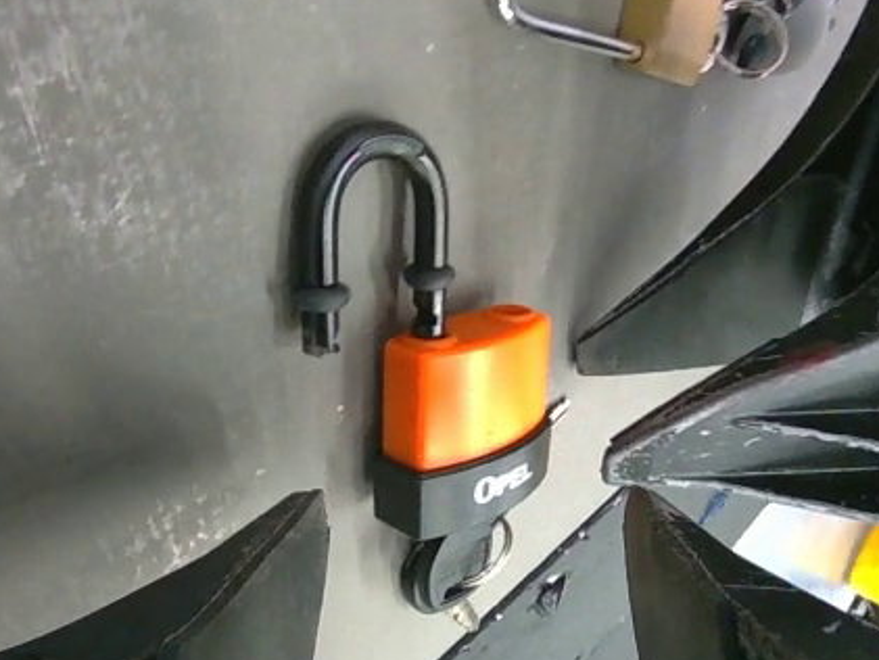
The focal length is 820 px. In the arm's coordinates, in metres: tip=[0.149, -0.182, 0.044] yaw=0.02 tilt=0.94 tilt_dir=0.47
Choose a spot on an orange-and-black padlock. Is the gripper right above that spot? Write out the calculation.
Orange-and-black padlock: pixel (462, 406)
Where the gripper would land: (334, 443)
Error right in the picture ~ 0.019 m
Error up in the picture ~ 0.008 m
Picture right, in the arm's axes = (cos(yaw), sin(yaw)) = (cos(0.02), sin(0.02)) = (1.000, 0.020)
Picture up, in the arm's axes = (-sin(yaw), cos(yaw)) = (-0.020, 1.000)
Move = error right * picture right + error up * picture up = 0.019 * (1.000, 0.020) + 0.008 * (-0.020, 1.000) = (0.019, 0.008) m
Target = tip + move = (0.149, -0.182) + (0.019, 0.008) = (0.168, -0.174) m
Length of the move = sqrt(0.019**2 + 0.008**2) = 0.021 m
Lined up (within 0.02 m)? 0.021 >= 0.02, so no
